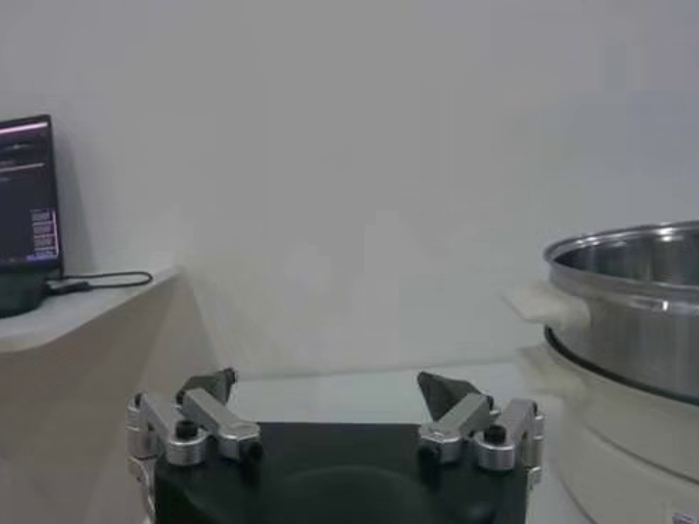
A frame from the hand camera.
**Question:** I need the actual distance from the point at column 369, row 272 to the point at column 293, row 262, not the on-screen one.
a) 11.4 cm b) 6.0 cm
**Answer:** a

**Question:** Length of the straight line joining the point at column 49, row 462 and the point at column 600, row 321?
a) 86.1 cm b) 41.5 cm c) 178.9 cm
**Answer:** a

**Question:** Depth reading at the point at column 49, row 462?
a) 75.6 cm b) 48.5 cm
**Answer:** a

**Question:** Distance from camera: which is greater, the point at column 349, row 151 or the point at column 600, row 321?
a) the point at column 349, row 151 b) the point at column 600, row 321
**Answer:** a

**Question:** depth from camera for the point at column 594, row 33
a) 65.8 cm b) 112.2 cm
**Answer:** a

